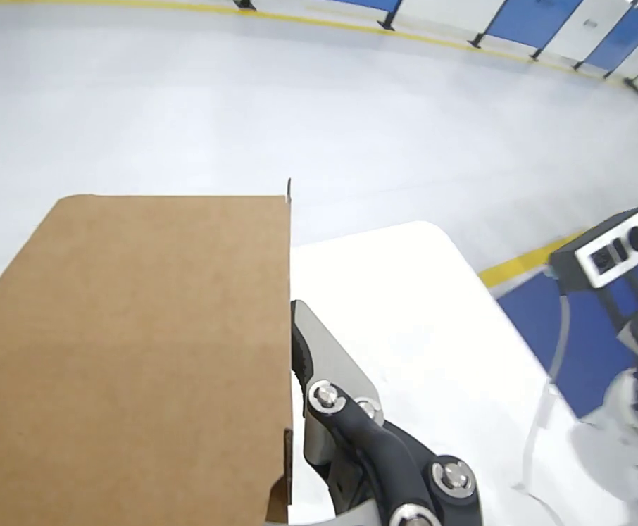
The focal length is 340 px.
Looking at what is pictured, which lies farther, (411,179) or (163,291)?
(411,179)

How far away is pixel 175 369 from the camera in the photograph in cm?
6.5

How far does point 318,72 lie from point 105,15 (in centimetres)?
126.0

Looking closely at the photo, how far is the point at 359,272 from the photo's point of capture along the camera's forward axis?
0.542 metres

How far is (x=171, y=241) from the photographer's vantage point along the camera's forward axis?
0.325 feet

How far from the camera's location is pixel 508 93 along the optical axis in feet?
11.415

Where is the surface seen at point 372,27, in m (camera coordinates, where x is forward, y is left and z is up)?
(3.123, -0.448, 2.010)

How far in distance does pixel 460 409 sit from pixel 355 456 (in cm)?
47.0

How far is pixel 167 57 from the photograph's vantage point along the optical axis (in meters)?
1.826

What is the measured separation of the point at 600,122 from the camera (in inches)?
160.88

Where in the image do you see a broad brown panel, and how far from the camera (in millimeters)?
(81, 420), 54 millimeters

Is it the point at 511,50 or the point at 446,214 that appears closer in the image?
the point at 446,214

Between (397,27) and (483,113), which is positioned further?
(397,27)

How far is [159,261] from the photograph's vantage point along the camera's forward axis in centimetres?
9.0

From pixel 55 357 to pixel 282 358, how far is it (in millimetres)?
48

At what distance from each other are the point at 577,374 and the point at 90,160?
2055 millimetres

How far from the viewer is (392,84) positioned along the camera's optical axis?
2651 mm

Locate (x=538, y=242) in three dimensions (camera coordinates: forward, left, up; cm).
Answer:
(221.7, -136.6, 12.6)
